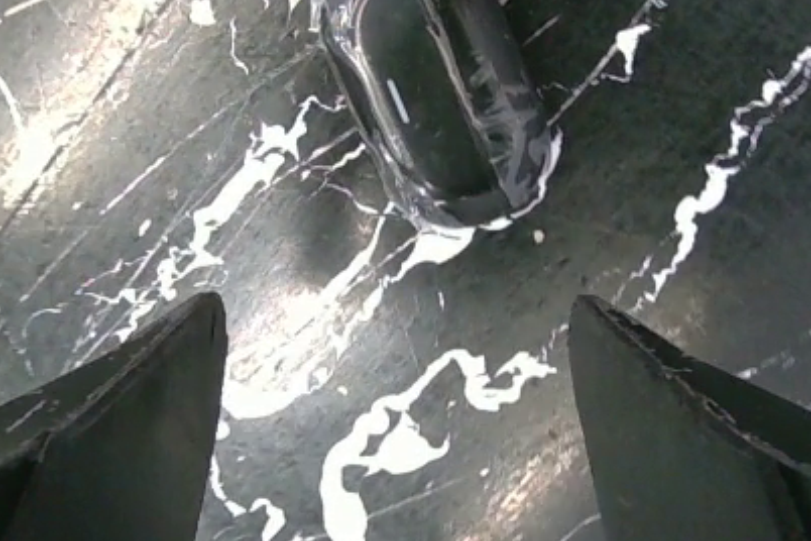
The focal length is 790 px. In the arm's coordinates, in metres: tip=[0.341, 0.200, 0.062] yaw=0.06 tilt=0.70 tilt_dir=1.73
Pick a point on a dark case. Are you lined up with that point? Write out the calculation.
Dark case: at (436, 101)
Going straight down, the gripper lands at: (409, 248)
Offset right in the image ≈ 0.008 m
Offset up in the image ≈ 0.038 m
Image right, in the arm's axes = (cos(yaw), sin(yaw)) = (cos(0.06), sin(0.06)) = (0.998, 0.060)
Image up, in the arm's axes = (-sin(yaw), cos(yaw)) = (-0.060, 0.998)
Move = offset right × image right + offset up × image up = 0.008 × (0.998, 0.060) + 0.038 × (-0.060, 0.998) = (0.006, 0.038) m
New position = tip + move = (0.341, 0.200) + (0.006, 0.038) = (0.347, 0.238) m
Distance to move = √(0.006² + 0.038²) = 0.038 m
Lined up (within 0.02 m)? 0.038 ≥ 0.02, so no
